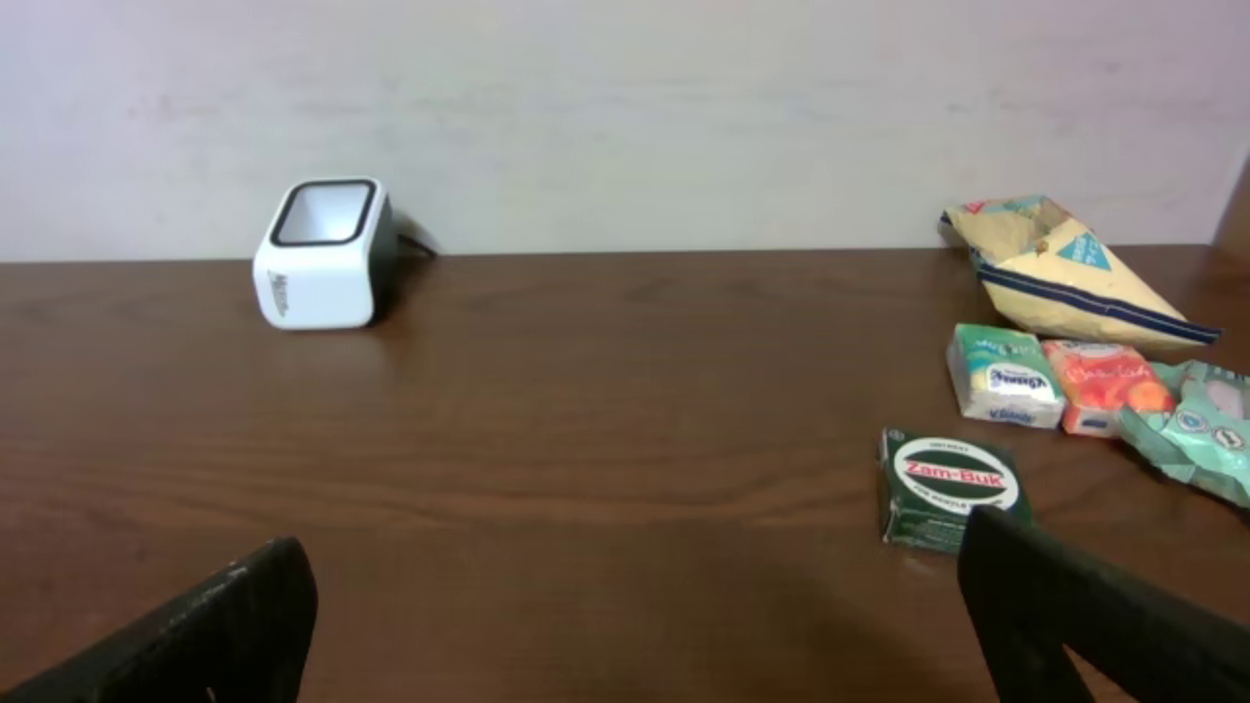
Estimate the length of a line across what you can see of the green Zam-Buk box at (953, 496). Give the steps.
Actual span ≈ 6.6 cm
Opposite edges: (884, 486), (1029, 507)
Span in pixels = sqrt((1029 - 884)^2 + (507 - 486)^2) = 147 px
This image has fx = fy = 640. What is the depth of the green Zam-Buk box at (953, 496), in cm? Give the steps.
Depth = focal length * actual span / span in pixels = 640 * 6.6 / 147 = 28.7 cm
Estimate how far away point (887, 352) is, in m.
0.458
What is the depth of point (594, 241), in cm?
61.7
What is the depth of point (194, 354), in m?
0.477
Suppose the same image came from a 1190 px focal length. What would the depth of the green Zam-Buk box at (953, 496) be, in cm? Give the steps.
Depth = focal length * actual span / span in pixels = 1190 * 6.6 / 147 = 53.4 cm
